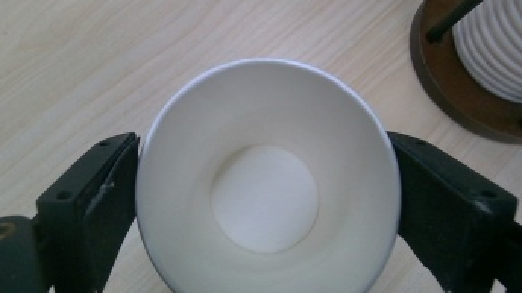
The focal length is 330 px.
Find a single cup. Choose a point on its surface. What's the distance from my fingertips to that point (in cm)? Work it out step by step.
Where the fingertips would meet: at (254, 152), depth ≈ 11.4 cm
Single cup: at (267, 196), depth ≈ 10.8 cm
Forward = object depth - fingertip depth = 10.8 - 11.4 = -0.6 cm
Right of the fingertips ≈ 0.4 cm
Down from the fingertips ≈ 1.4 cm
Total distance = √(forward² + right² + down²) = √((-0.6)² + 0.4² + 1.4²) = 1.6 cm
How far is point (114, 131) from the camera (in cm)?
17.9
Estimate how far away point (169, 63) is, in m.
0.188
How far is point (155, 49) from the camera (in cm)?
19.0
